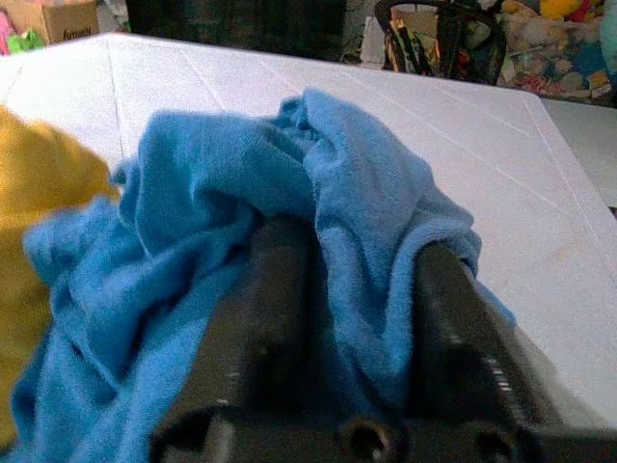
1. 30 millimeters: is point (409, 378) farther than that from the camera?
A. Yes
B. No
A. Yes
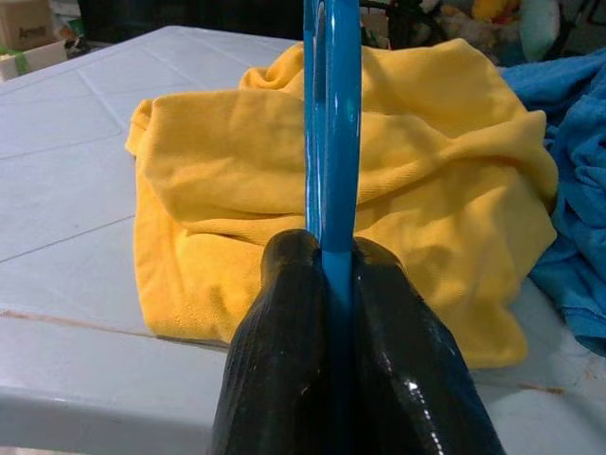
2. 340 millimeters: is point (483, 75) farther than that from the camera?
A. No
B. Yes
A. No
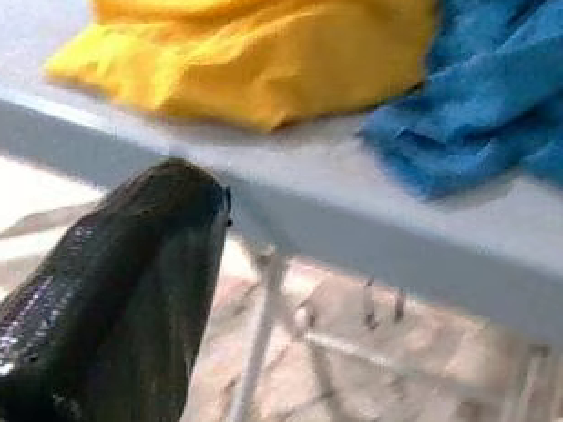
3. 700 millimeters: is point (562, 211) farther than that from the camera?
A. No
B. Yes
A. No
